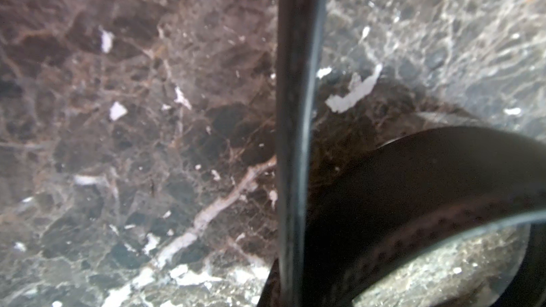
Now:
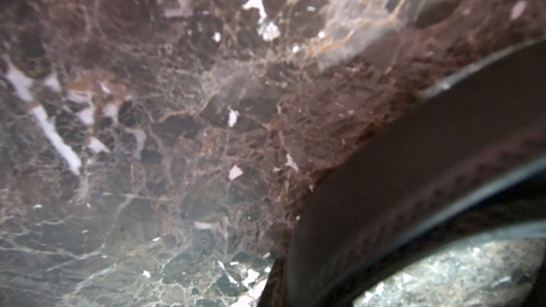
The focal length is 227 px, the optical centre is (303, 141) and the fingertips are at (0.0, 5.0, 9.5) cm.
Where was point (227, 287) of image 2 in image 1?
[125, 257]
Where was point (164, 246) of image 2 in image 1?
[39, 208]
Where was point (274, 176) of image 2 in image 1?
[164, 116]
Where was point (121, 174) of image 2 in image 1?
out of view
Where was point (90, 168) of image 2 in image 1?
out of view
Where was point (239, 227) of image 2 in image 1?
[130, 181]
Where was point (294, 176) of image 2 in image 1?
[188, 116]
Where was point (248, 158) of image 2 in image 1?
[131, 92]
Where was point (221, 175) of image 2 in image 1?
[101, 115]
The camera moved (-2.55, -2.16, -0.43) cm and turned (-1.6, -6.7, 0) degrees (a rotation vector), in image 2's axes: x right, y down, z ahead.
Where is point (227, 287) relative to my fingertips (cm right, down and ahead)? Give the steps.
Match in image 1: (125, 257)
Lens distortion: small
With the camera's turn undone = (125, 257) rotated by (1.6, 6.7, 0) degrees = (166, 241)
Parallax in x = 166 - 227 = -61 px
Pixels from centre = 166 - 303 = -137 px
Depth = (focal length * move right - pixels from centre * move ahead) / parallax = (227 * (-2.55) - (-137) * (-0.43)) / (-61) = (-578.85 - 58.91) / (-61) = -637.76 / (-61) = 10.5 cm
Right of the camera: about -3.5 cm
Down from the camera: about 6.3 cm
Offset = (right, down, depth) - fingertips = (-3.5, 6.3, 10.5) - (0.0, 5.0, 9.5) = (-3.5, 1.3, 1.0) cm
Would closing now pinch that exact spot? maybe
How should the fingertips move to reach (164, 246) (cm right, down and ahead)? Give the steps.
Match in image 1: (39, 208)
Lens distortion: small
With the camera's turn undone = (39, 208) rotated by (1.6, 6.7, 0) degrees = (96, 194)
Parallax in x = 96 - 164 = -68 px
Pixels from centre = 96 - 303 = -207 px
Depth = (focal length * move right - pixels from centre * move ahead) / parallax = (227 * (-2.55) - (-207) * (-0.43)) / (-68) = (-578.85 - 89.01) / (-68) = -667.86 / (-68) = 9.8 cm
Right of the camera: about -6.0 cm
Down from the camera: about 4.2 cm
Offset = (right, down, depth) - fingertips = (-6.0, 4.2, 9.8) - (0.0, 5.0, 9.5) = (-6.0, -0.8, 0.3) cm
Would closing now pinch that exact spot? no
